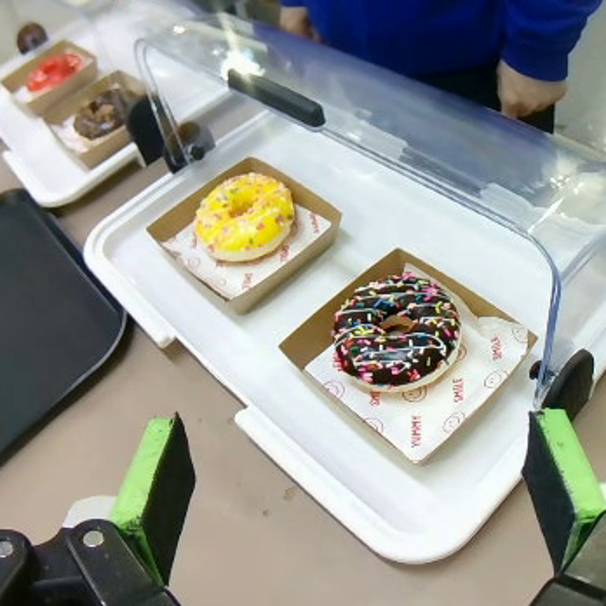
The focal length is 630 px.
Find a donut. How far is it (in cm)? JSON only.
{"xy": [394, 333], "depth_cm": 44.1}
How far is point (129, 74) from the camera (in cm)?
77.0
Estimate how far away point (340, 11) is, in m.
0.759
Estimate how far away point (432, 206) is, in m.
0.583
